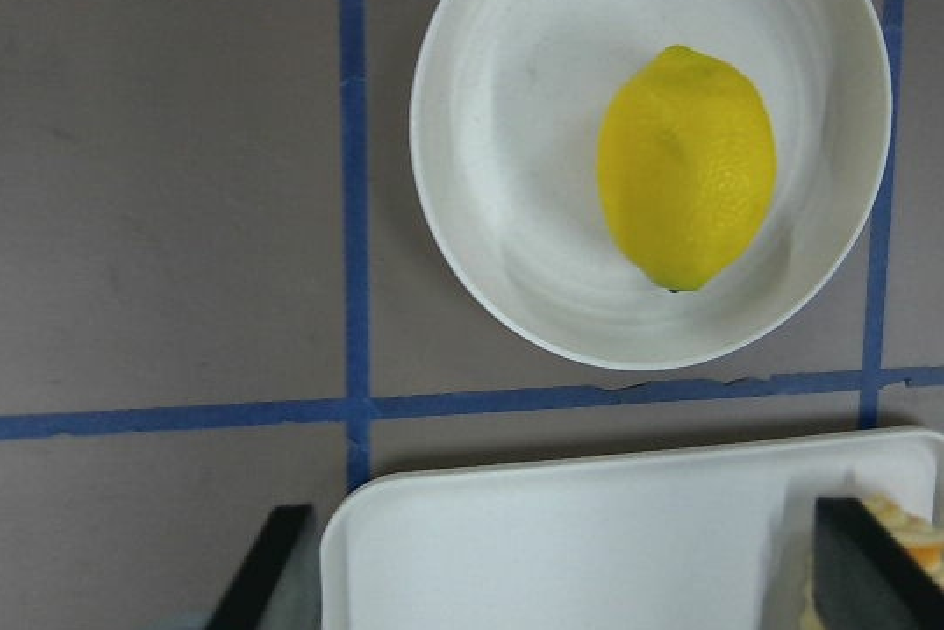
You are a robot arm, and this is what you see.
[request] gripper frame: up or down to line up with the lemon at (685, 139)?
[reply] Shift up.
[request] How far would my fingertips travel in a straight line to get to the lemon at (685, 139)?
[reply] 6.2 inches, roughly.
